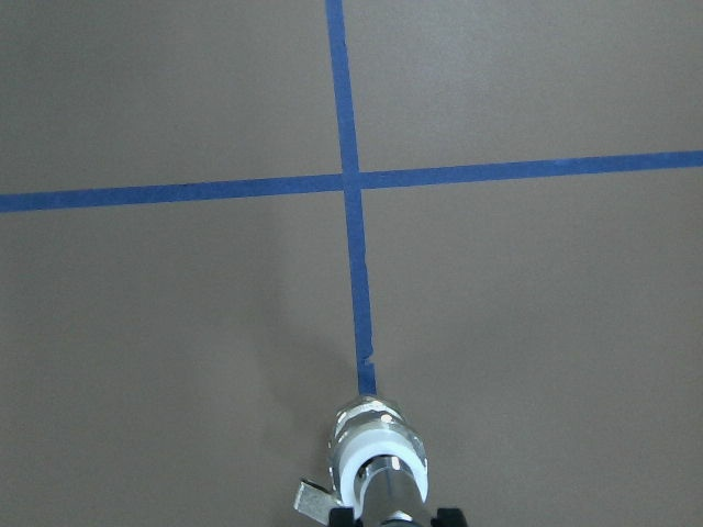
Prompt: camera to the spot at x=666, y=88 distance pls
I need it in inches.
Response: Approx. 12.2 in.

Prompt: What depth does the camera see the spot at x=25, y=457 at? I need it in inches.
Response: Approx. 10.7 in.

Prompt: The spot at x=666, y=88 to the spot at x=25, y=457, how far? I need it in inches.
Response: Approx. 16.8 in.

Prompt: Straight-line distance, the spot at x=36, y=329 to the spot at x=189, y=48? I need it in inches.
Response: Approx. 7.1 in.

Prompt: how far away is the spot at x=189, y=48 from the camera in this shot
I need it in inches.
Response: Approx. 11.6 in.

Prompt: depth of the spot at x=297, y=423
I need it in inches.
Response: Approx. 11.1 in.

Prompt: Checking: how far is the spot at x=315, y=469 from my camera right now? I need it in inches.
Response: Approx. 11.0 in.

